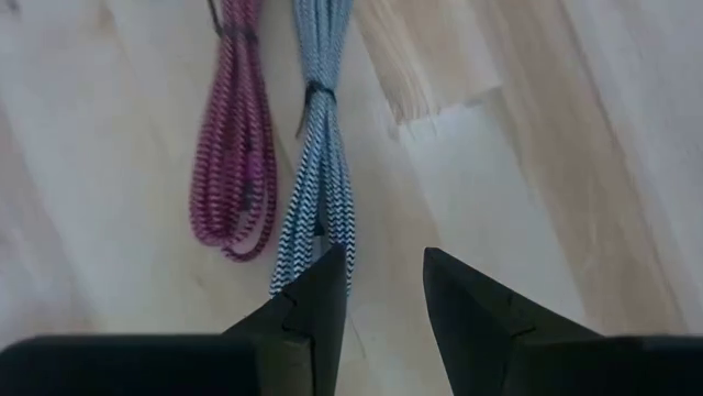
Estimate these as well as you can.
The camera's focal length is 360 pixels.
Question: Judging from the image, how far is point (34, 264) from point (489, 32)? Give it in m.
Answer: 0.199

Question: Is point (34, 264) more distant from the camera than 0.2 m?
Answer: No

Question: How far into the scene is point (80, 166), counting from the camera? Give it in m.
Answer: 0.138

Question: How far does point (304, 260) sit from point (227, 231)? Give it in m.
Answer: 0.029

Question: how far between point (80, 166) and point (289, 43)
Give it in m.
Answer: 0.095

